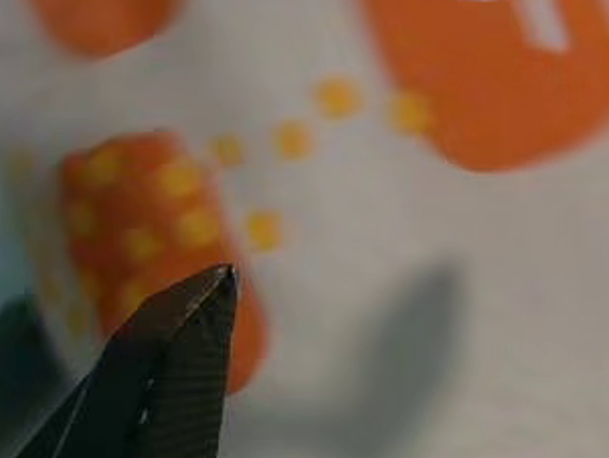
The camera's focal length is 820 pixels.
<question>How far from the camera would you say pixel (132, 363) is? Measure in cm.</question>
<answer>8.7 cm.</answer>
<question>Check whether the distance from the camera to pixel (286, 227) is below 30 cm. Yes or no?</question>
<answer>Yes.</answer>
<question>Pixel (583, 21) closer than 20 cm to the lens? Yes or no?</question>
<answer>Yes.</answer>
<question>Depth to pixel (476, 446), please. Measure in cm.</question>
<answer>17.9 cm.</answer>
<question>How far does pixel (215, 7) lie from the point of view of this shot? Measure in cm.</question>
<answer>16.1 cm.</answer>
<question>What is the depth value of pixel (502, 270)? Measure in cm.</question>
<answer>16.9 cm.</answer>
